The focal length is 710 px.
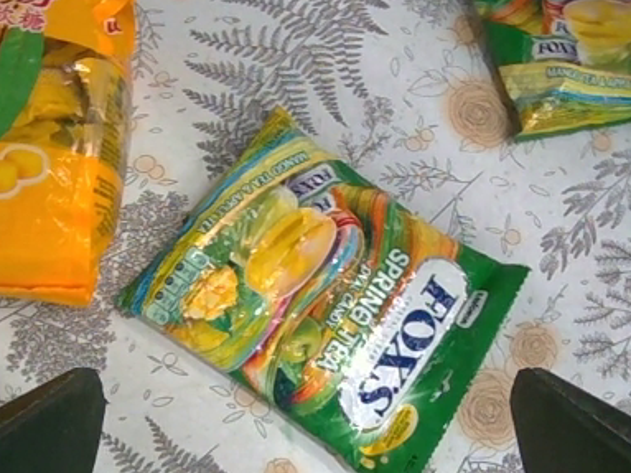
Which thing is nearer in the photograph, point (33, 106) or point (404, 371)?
point (33, 106)

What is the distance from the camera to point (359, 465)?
33.3cm

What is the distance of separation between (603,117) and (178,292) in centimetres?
26.8

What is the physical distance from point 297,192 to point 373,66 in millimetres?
107

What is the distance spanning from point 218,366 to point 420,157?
0.166 metres

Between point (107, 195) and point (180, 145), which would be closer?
point (107, 195)

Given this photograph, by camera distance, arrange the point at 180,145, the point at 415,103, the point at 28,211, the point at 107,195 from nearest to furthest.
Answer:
the point at 28,211, the point at 107,195, the point at 180,145, the point at 415,103

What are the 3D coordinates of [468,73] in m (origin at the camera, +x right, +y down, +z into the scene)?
(0.092, -0.097, 0.430)

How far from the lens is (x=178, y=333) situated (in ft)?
1.108

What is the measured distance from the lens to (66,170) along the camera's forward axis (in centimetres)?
30.4

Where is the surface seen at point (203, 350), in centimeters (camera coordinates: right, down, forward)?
(-5.4, 5.5, 33.7)

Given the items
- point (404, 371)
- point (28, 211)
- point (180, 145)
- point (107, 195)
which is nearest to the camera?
point (28, 211)

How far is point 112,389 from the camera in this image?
13.32 inches

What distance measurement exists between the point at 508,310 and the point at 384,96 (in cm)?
14.3

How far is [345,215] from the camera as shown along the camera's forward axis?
1.171ft

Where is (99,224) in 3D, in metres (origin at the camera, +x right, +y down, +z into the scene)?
(-0.096, -0.005, 0.317)

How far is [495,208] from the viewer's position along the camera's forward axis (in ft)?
1.324

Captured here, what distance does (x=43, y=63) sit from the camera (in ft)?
1.023

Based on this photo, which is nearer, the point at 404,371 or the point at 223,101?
the point at 404,371

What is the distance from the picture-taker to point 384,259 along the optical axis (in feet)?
1.160

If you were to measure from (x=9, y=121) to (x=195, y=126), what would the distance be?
4.22 inches

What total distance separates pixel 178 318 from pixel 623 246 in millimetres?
257

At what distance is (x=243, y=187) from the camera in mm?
357
